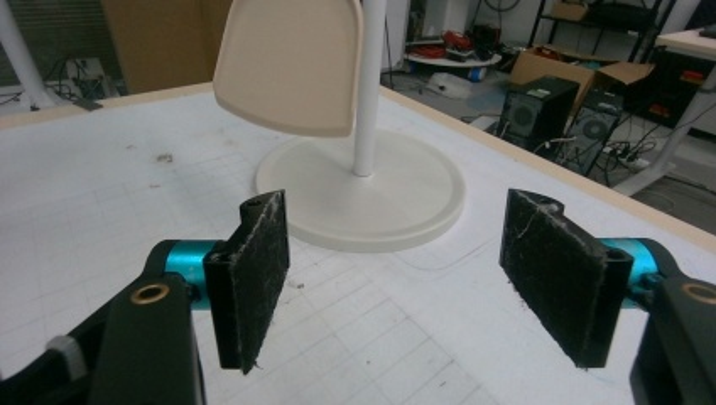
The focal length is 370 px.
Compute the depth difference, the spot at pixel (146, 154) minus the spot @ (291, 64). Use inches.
around 7.8 in
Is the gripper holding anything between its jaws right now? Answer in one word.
No
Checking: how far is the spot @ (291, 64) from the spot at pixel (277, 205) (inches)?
around 5.5 in
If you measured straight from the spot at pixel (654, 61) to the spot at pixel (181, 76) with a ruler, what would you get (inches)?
around 107.5 in
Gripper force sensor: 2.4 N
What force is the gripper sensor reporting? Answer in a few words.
2.4 N
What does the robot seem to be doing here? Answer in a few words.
Reaching toward a stand
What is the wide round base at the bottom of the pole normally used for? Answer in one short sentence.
It keeps the stand upright and stops it tipping over.
